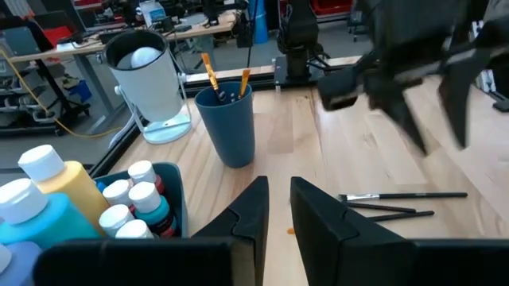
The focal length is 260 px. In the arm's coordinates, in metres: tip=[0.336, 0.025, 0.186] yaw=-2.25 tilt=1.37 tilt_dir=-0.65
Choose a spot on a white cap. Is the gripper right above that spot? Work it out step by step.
White cap: at (41, 163)
Going straight down, the gripper lands: below the image
Gap right in the image ≈ -0.205 m
Gap up in the image ≈ 0.099 m
Image right, in the arm's axes = (cos(yaw), sin(yaw)) = (cos(-2.25), sin(-2.25)) = (-0.628, -0.778)
Image up, in the arm's axes = (-sin(yaw), cos(yaw)) = (0.778, -0.628)
Move = gap right × image right + gap up × image up = -0.205 × (-0.628, -0.778) + 0.099 × (0.778, -0.628) = (0.206, 0.097) m
New position = tip + move = (0.336, 0.025) + (0.206, 0.097) = (0.542, 0.122) m
Length of the move = √(0.206² + 0.097²) = 0.228 m
Lined up (within 0.02 m)? 0.228 ≥ 0.02, so no
